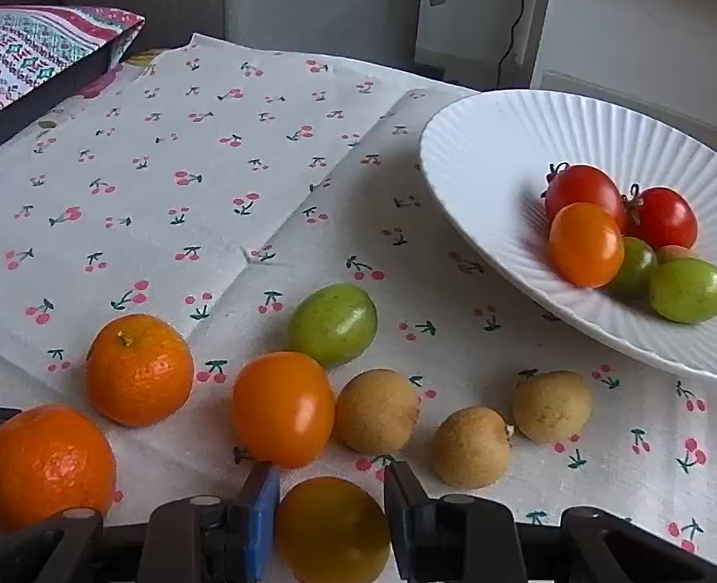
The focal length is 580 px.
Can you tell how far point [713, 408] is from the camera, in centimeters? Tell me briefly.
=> Point [713, 408] is at a depth of 20.9 cm.
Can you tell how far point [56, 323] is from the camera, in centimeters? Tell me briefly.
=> Point [56, 323] is at a depth of 21.1 cm.
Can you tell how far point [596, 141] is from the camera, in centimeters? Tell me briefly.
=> Point [596, 141] is at a depth of 30.1 cm.
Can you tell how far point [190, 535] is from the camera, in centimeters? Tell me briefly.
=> Point [190, 535] is at a depth of 7.9 cm.
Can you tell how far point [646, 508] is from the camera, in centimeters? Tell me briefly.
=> Point [646, 508] is at a depth of 17.0 cm.
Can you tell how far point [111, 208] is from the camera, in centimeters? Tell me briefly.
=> Point [111, 208] is at a depth of 26.8 cm.
